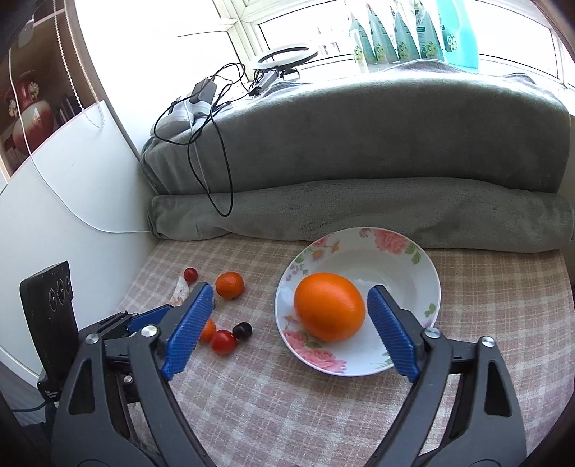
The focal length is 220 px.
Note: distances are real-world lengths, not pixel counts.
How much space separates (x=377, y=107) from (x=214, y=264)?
0.343 meters

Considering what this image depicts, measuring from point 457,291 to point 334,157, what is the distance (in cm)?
23.0

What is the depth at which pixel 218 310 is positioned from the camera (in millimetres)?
295

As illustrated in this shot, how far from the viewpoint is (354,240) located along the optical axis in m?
0.272

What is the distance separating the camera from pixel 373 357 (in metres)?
0.167

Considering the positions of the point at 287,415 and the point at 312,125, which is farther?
the point at 312,125

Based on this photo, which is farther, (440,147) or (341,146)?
(341,146)

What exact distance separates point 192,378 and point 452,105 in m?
0.452

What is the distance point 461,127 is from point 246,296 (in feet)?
1.157

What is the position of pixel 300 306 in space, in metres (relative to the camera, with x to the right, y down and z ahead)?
(0.011, 0.074, 0.195)

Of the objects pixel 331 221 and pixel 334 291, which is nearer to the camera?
pixel 334 291

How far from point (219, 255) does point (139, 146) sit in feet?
1.185

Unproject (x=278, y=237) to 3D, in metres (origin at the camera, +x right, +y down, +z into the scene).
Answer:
(-0.016, 0.018, 0.353)

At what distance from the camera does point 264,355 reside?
22.7 cm

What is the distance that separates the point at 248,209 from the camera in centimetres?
34.4

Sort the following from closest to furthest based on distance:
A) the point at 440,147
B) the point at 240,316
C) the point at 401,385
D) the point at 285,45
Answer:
1. the point at 401,385
2. the point at 440,147
3. the point at 240,316
4. the point at 285,45

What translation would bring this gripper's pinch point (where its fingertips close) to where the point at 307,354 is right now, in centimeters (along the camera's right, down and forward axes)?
(1.6, 8.5, 5.7)

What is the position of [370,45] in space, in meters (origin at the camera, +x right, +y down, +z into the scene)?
(0.215, -0.477, 0.408)

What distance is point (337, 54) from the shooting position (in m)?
0.739

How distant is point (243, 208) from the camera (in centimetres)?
35.0

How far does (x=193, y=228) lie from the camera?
43.0cm

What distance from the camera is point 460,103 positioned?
0.157m

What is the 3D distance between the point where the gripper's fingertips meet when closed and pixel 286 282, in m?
0.132

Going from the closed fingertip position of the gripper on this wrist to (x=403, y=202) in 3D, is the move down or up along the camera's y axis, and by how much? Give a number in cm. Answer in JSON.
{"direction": "up", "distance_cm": 6.6}

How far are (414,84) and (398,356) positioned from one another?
0.805 feet

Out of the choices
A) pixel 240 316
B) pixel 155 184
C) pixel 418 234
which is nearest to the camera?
pixel 418 234

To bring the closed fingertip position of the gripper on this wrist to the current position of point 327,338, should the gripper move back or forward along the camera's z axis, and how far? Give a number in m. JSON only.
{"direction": "forward", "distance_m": 0.052}
